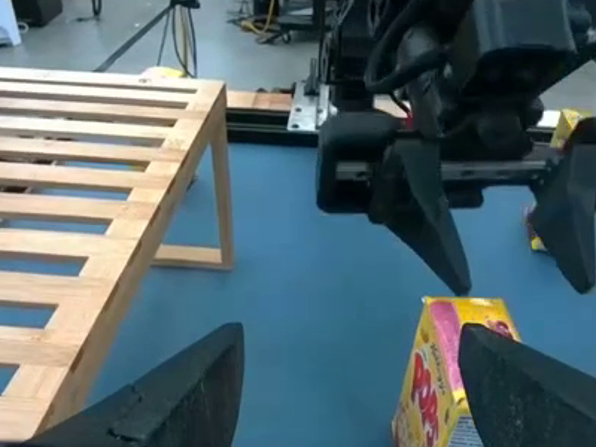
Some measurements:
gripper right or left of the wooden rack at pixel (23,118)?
right
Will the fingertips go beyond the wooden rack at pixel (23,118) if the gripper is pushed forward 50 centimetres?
yes
